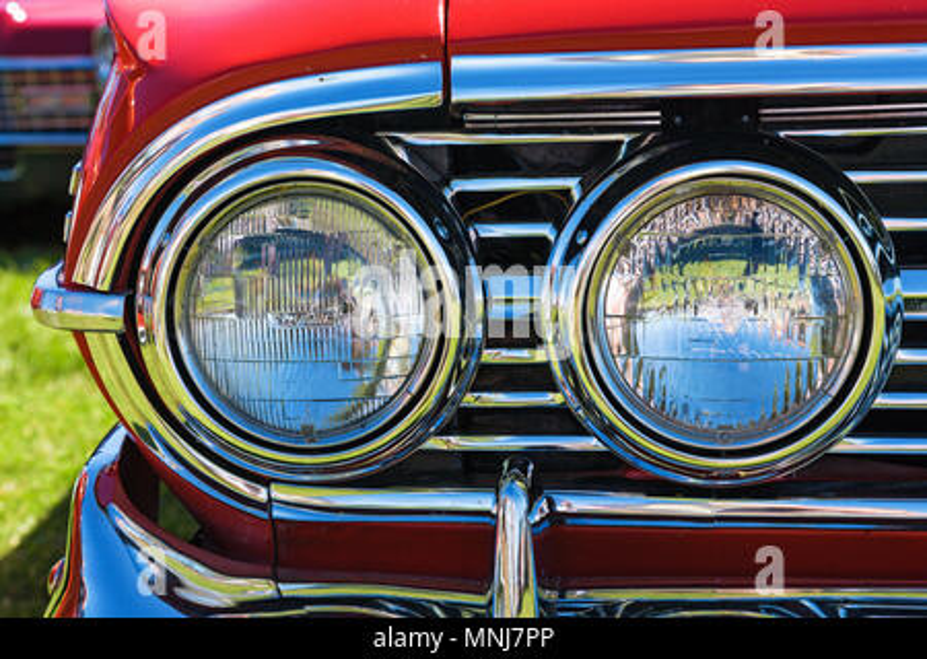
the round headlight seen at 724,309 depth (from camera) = 81 centimeters
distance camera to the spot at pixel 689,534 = 85 centimeters
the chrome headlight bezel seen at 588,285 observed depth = 81 centimeters
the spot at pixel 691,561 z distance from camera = 86 centimeters
